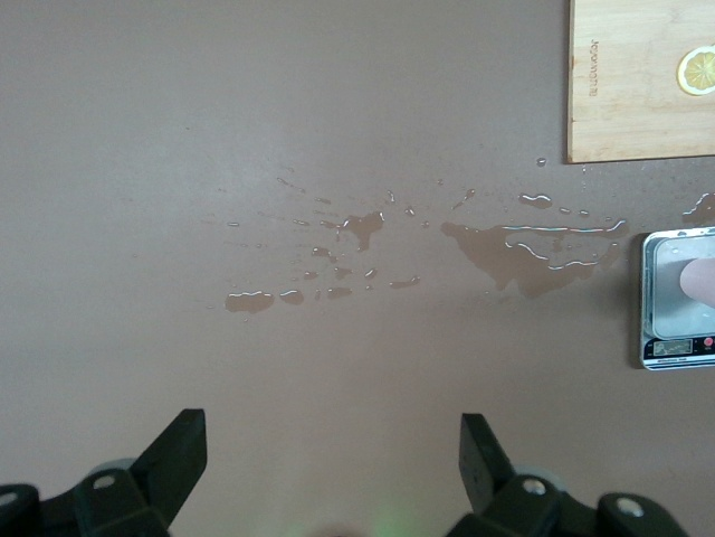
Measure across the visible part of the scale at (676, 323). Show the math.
Actual size ≈ 20.1 cm
Edges: (677, 231), (677, 367)
Apparent size = 367 - 231 = 136 px
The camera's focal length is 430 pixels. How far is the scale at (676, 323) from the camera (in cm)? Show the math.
Distance from the camera = focal length × actual size / apparent size = 430 × 20.1 / 136 = 63.6 cm
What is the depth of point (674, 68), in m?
0.57
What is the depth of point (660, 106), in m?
0.57
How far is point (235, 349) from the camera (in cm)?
65.7
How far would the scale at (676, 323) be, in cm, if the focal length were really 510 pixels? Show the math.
Distance from the camera = focal length × actual size / apparent size = 510 × 20.1 / 136 = 75.4 cm
